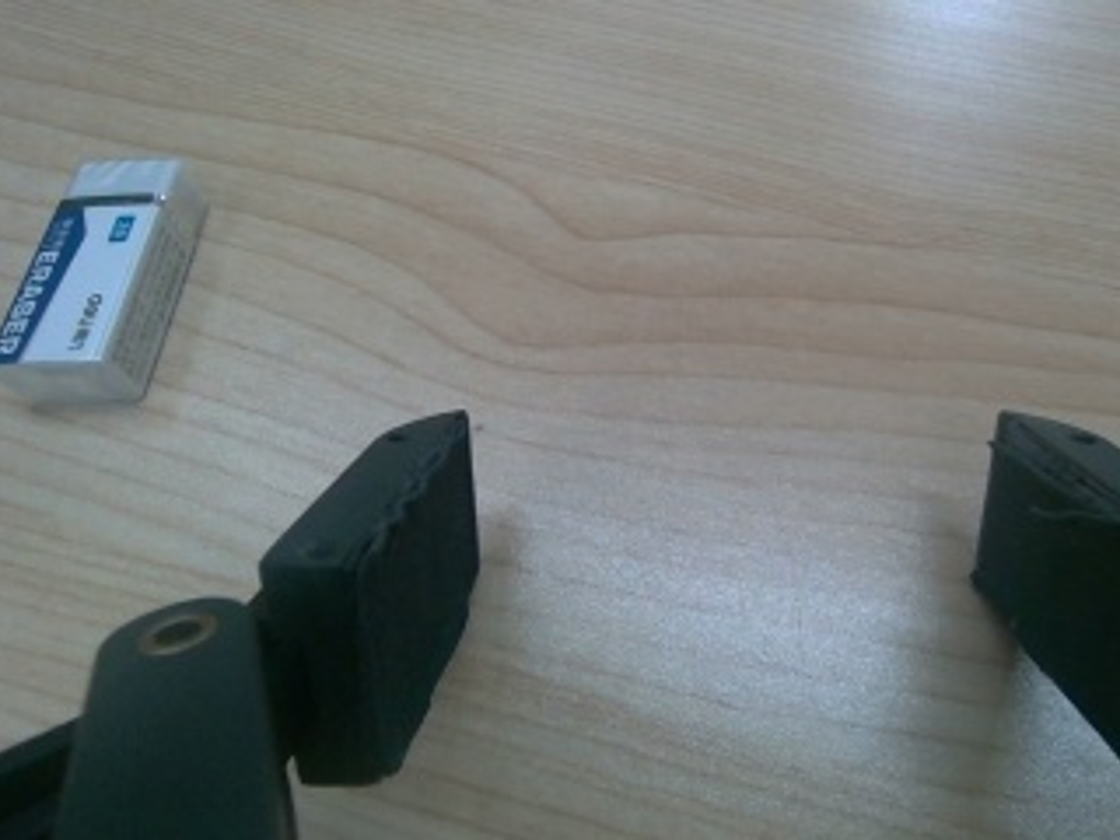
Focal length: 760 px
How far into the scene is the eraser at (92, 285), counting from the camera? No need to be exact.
12 cm
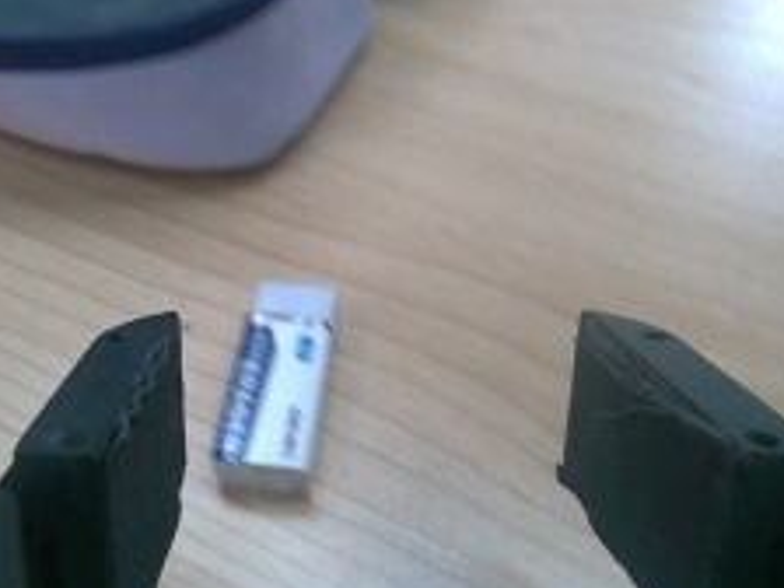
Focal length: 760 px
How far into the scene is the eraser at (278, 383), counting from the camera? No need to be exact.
15 cm
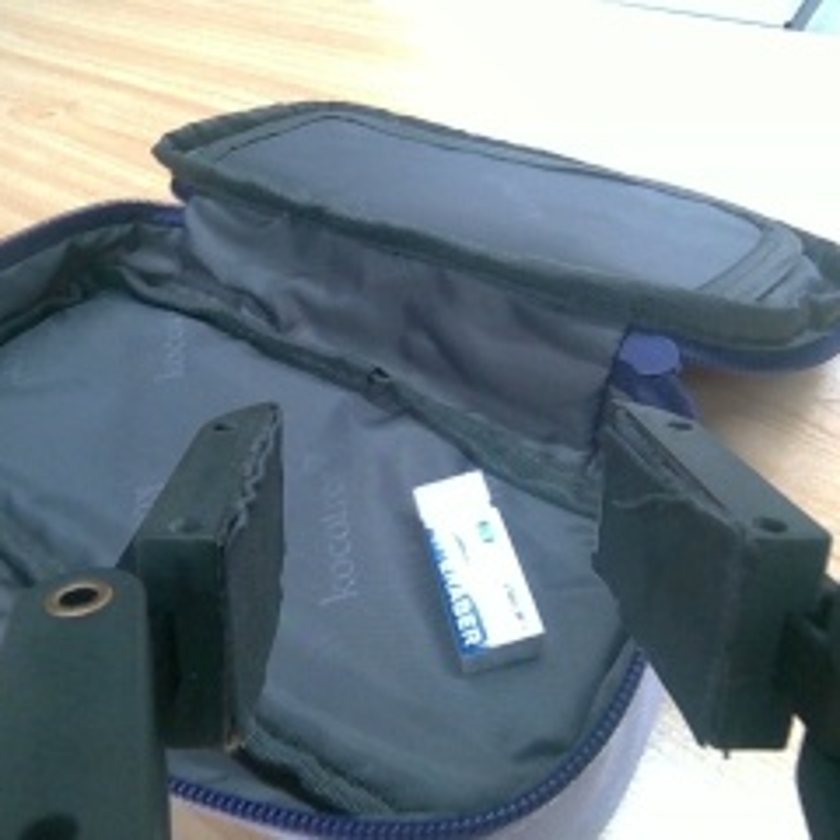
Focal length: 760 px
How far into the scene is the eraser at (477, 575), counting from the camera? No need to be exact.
16 cm
